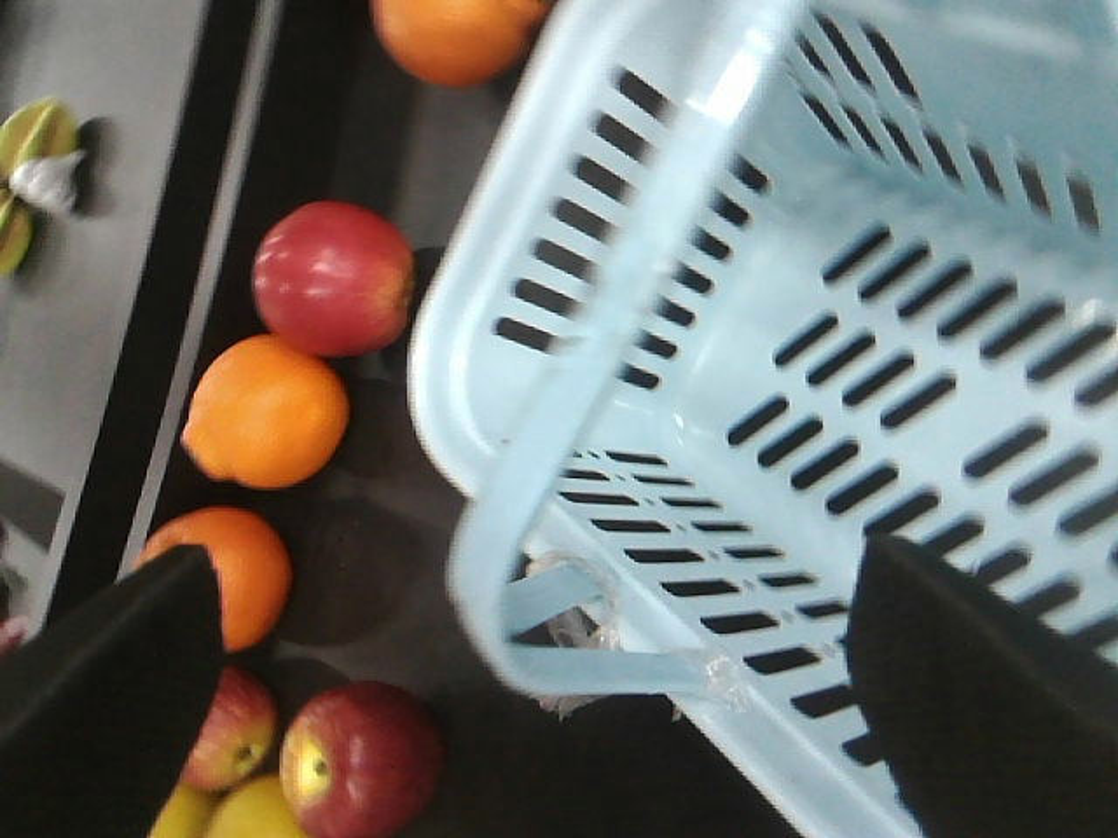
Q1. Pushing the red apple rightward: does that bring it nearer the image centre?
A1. Yes.

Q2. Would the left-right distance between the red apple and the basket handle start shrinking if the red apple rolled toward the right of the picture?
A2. Yes.

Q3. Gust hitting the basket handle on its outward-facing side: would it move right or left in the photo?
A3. Left.

